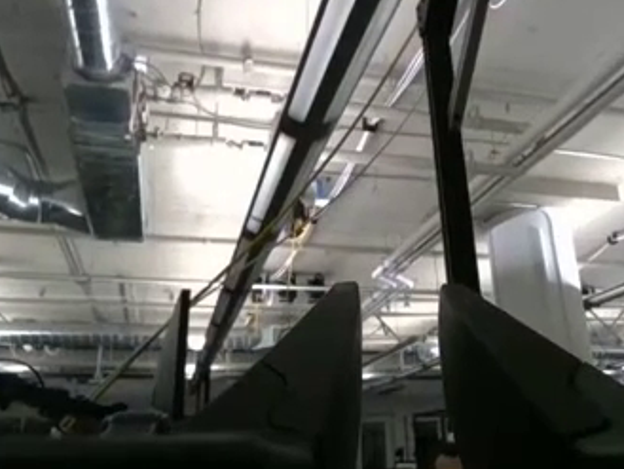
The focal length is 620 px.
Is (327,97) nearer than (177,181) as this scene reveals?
Yes

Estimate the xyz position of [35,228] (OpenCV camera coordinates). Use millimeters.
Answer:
(-2029, -46, 4617)

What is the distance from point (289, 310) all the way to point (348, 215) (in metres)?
1.510

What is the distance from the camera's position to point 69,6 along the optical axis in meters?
2.361

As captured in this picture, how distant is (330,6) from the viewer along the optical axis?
1.794m

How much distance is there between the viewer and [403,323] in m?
5.651

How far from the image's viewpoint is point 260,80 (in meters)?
3.319

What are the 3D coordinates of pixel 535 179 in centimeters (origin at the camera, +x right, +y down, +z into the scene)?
(154.7, -38.0, 414.9)

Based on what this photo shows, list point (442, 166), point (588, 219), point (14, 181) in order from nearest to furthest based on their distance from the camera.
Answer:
point (442, 166), point (14, 181), point (588, 219)

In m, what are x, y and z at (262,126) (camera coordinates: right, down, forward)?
(-0.278, -0.619, 3.506)

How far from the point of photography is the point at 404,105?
3527 millimetres

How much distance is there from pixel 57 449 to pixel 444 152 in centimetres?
86.9

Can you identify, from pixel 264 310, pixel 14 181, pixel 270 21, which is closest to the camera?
pixel 270 21

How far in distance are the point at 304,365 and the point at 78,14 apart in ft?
8.671

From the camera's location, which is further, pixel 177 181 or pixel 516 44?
pixel 177 181

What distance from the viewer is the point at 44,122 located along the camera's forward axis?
357.3cm

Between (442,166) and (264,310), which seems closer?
(442,166)

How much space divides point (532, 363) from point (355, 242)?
4970mm

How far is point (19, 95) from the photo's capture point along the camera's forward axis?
3.346 meters

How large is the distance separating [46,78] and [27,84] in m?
0.116

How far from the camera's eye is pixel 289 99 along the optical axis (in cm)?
229.9

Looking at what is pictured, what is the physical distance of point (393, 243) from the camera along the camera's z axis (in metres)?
5.071

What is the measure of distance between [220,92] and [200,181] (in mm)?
916
